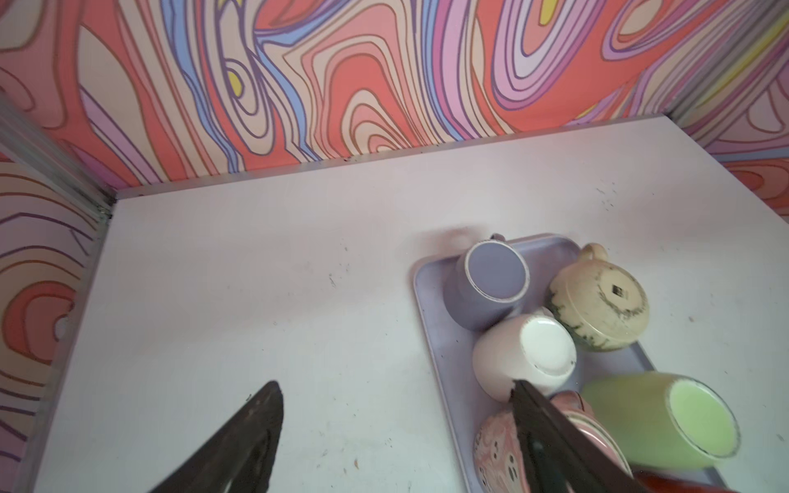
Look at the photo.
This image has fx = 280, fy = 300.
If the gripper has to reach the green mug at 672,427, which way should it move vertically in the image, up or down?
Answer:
Down.
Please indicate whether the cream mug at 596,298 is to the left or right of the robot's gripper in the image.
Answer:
Right.
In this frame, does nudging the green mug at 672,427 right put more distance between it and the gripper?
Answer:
Yes.
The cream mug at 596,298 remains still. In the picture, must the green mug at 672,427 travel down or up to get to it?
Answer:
Up.
